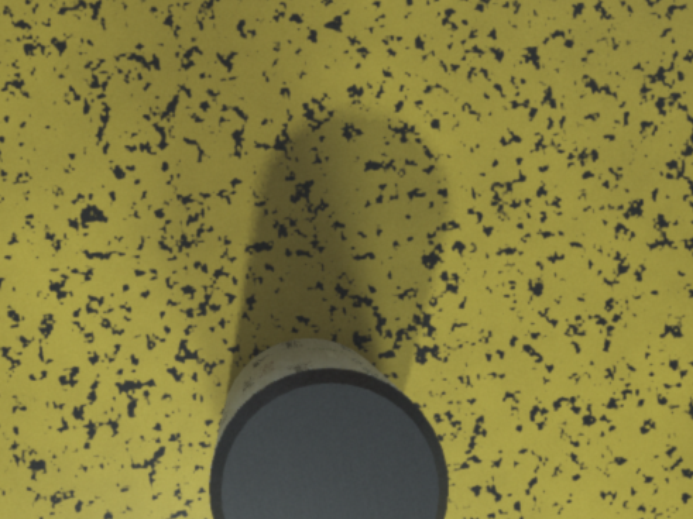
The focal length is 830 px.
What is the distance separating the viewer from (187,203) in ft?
1.170

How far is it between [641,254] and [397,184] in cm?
11.2

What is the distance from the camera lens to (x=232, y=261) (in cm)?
35.9

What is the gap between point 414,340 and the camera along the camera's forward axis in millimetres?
367

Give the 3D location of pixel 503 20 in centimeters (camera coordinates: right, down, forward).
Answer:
(6.8, -10.4, 37.2)

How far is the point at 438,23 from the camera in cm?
36.9

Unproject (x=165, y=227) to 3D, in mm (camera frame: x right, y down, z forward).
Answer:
(-78, -14, 356)

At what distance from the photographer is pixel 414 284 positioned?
36.7cm

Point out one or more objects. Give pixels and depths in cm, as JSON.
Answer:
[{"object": "can", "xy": [325, 475], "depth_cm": 25.2}]

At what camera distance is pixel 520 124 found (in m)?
0.372

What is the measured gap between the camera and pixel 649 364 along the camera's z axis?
37.8cm

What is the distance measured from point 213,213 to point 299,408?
0.432ft

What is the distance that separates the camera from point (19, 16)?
0.349 m
